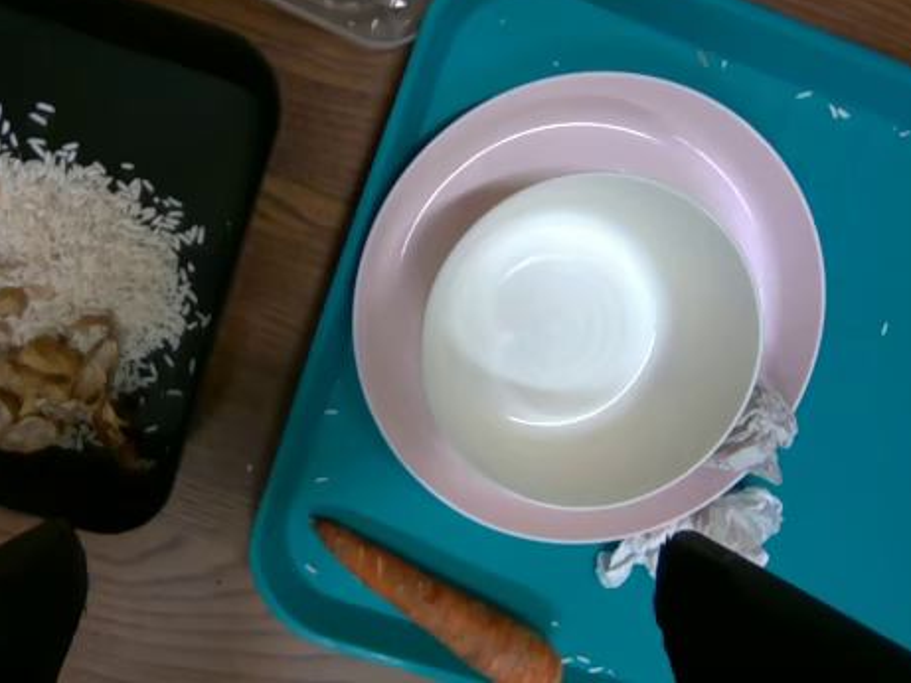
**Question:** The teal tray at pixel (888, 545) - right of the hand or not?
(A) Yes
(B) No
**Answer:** A

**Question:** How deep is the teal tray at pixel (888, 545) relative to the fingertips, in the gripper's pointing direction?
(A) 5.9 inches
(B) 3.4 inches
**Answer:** A

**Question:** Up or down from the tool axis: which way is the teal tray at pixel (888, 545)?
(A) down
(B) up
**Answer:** A

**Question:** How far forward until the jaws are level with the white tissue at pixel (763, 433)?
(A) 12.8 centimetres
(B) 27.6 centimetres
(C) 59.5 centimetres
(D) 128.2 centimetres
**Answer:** A

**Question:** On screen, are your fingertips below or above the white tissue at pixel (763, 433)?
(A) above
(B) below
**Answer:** B

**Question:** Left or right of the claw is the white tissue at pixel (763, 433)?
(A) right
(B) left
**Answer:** A

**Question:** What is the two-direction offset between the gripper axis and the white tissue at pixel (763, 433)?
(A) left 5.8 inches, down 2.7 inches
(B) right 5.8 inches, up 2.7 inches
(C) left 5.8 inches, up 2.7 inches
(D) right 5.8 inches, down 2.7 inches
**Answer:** D

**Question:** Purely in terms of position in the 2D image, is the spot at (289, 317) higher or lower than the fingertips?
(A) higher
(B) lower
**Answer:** A

